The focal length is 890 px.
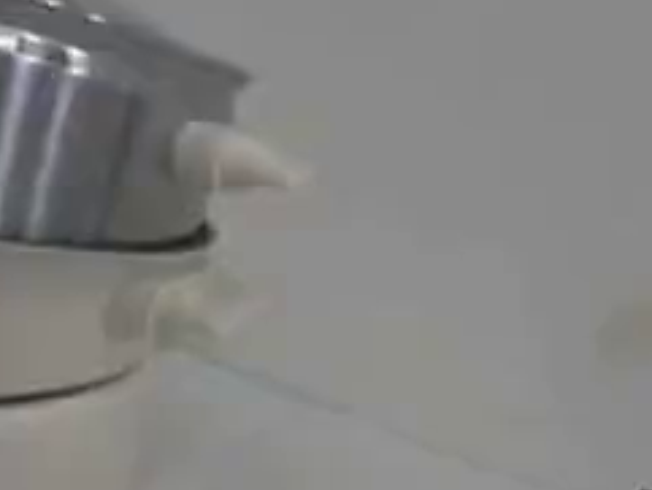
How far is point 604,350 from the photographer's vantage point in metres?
0.633

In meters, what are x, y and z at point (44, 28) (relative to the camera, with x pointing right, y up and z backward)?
(-0.082, 0.063, -0.277)

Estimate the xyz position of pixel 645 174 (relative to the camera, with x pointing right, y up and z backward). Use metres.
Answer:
(0.227, 0.050, -0.611)

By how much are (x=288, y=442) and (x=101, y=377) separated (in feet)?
0.885

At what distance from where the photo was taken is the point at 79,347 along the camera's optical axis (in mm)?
326

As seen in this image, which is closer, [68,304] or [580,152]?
[68,304]

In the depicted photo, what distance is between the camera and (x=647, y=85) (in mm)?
604

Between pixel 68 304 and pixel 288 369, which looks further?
pixel 288 369

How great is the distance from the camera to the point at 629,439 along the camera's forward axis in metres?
0.635

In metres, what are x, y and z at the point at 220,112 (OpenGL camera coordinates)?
(-0.039, 0.050, -0.346)

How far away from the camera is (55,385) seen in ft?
1.065

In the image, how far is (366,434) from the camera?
0.649 m

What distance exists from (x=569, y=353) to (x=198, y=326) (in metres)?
0.381

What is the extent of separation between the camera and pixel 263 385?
0.690 m

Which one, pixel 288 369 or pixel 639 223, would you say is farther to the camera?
pixel 288 369

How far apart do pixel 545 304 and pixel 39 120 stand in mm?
442

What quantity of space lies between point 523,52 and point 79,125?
40.7 centimetres

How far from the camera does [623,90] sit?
23.95 inches

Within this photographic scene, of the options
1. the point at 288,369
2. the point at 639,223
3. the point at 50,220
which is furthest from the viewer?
the point at 288,369

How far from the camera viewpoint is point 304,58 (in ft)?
2.216

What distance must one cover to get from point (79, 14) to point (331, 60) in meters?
0.398

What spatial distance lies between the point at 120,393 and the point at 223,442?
0.214 metres

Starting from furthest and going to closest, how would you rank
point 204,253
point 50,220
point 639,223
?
point 639,223 → point 204,253 → point 50,220
